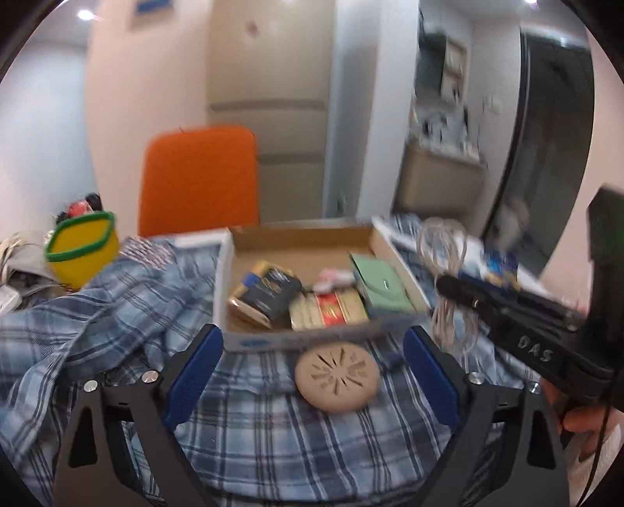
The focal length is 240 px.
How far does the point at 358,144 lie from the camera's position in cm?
120.2

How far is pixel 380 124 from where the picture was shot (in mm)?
1064

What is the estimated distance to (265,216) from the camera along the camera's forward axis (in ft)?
3.72

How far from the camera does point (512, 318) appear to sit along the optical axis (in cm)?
8.8

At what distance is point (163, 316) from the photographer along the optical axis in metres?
0.24

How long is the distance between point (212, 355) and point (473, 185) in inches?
78.83

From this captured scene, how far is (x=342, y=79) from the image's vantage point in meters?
1.20

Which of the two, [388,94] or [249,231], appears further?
[388,94]

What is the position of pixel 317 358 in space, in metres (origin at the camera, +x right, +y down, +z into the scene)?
(0.007, 0.098, 0.226)

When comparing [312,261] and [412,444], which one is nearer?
[412,444]

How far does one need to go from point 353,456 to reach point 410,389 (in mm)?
95

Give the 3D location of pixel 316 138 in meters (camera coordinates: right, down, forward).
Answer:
(0.023, -0.541, 0.969)

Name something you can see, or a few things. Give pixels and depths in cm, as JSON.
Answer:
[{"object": "tan disc", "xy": [337, 378], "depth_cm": 20.3}, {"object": "plaid shirt", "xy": [273, 429], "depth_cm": 17.7}]

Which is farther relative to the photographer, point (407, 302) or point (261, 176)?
point (261, 176)

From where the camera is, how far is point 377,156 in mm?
1173

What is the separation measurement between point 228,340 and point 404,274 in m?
0.24

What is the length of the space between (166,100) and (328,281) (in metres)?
1.50

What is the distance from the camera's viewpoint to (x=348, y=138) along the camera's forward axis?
1306mm
